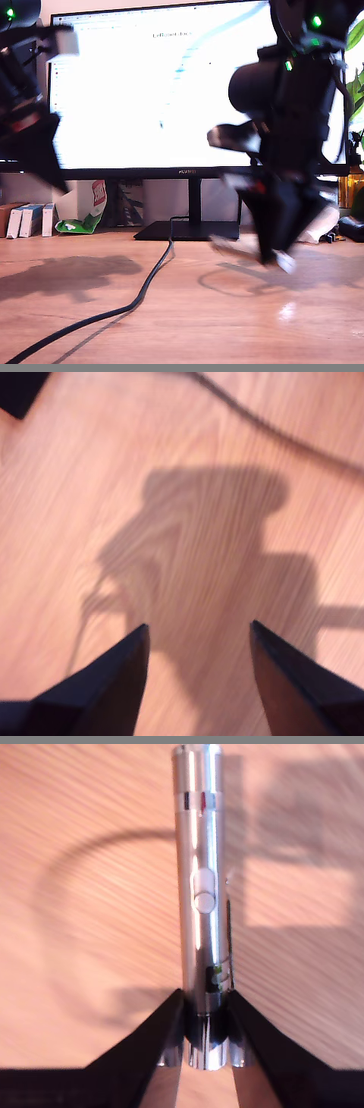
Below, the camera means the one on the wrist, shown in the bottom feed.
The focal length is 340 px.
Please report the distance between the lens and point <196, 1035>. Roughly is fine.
About 12 centimeters.
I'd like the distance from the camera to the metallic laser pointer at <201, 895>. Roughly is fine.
About 11 centimeters.
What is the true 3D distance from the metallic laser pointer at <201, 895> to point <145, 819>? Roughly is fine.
About 5 centimeters.
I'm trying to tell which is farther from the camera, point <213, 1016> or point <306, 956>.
Point <306, 956>.
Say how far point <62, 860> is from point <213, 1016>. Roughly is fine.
About 9 centimeters.
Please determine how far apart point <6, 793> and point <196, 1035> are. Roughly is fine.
About 12 centimeters.
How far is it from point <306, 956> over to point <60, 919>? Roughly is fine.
About 11 centimeters.
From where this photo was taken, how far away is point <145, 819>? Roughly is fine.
About 14 centimeters.
